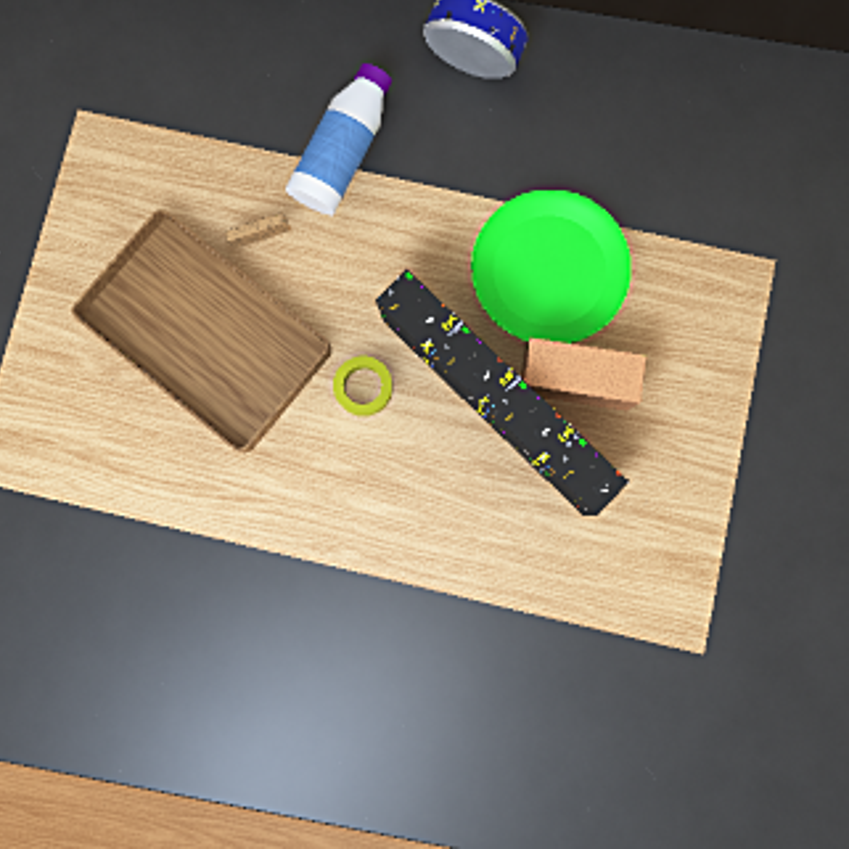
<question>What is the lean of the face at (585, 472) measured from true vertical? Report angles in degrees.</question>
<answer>90</answer>
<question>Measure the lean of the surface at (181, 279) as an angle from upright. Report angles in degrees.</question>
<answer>90</answer>
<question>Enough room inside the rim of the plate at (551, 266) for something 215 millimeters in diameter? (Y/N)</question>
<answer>N</answer>
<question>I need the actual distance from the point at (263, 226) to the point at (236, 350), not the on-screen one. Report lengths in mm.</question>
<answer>108</answer>
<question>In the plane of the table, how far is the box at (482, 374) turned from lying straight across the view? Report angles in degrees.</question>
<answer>44</answer>
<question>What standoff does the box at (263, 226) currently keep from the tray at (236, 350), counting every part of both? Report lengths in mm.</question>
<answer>12</answer>
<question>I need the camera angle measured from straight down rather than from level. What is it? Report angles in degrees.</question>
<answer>5</answer>
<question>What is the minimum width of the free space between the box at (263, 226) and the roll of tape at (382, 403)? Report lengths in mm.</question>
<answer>128</answer>
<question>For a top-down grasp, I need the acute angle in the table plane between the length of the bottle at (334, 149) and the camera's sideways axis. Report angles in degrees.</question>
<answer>64</answer>
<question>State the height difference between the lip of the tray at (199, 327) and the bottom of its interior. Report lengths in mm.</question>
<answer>22</answer>
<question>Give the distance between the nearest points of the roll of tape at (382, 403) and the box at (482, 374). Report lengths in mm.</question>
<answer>27</answer>
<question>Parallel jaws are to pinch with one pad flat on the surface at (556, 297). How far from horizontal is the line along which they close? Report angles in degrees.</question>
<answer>90</answer>
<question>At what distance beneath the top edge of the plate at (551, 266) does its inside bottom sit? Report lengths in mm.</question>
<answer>13</answer>
